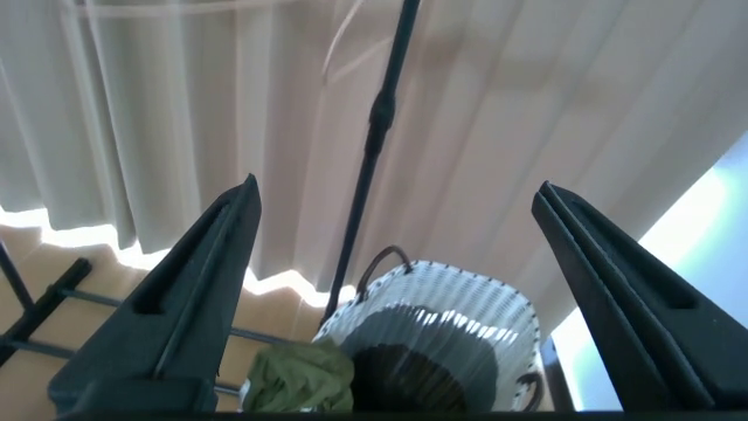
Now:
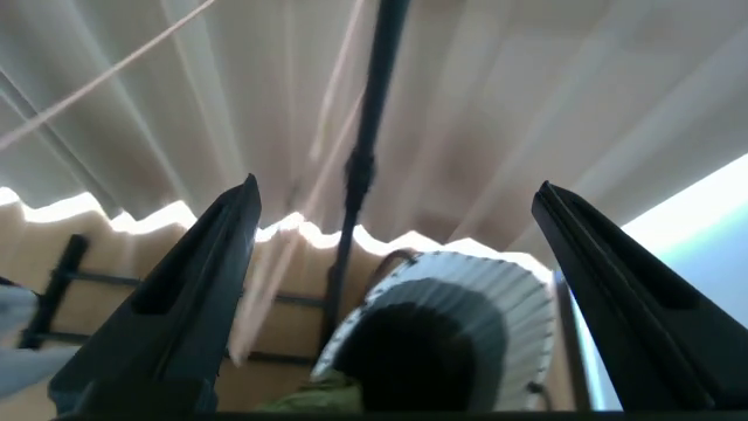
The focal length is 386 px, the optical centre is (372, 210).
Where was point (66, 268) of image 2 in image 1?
[63, 285]
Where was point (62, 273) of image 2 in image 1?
[58, 288]
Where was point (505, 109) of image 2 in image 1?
[485, 157]
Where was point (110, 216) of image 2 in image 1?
[121, 247]
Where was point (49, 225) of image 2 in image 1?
[61, 249]
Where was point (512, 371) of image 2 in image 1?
[504, 389]
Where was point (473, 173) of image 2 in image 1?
[461, 226]
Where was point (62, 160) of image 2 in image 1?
[106, 173]
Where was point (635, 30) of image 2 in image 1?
[575, 92]
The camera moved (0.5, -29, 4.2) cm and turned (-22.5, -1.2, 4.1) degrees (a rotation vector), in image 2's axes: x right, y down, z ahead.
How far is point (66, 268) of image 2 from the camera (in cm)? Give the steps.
Same point in image 1: (63, 285)
Lens distortion: small
With the camera's turn undone = (63, 285) rotated by (22.5, 1.2, -4.1) degrees = (79, 153)
Disparity in y = 153 - 268 = -115 px
Pixels from centre = 153 - 210 = -57 px
Depth = (focal length * move down - pixels from centre * move ahead) / disparity = (386 * (-29) - (-57) * 4.2) / (-115) = (-11194 - (-239.4)) / (-115) = -10954.6 / (-115) = 95.3 cm
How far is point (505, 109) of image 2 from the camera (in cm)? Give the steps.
Same point in image 1: (485, 157)
Lens distortion: small
With the camera's turn undone = (485, 157) rotated by (22.5, 1.2, -4.1) degrees = (501, -27)
Disparity in y = -27 - 109 = -136 px
Pixels from centre = -27 - 210 = -237 px
Depth = (focal length * move down - pixels from centre * move ahead) / disparity = (386 * (-29) - (-237) * 4.2) / (-136) = (-11194 - (-995.4)) / (-136) = -10198.6 / (-136) = 75.0 cm
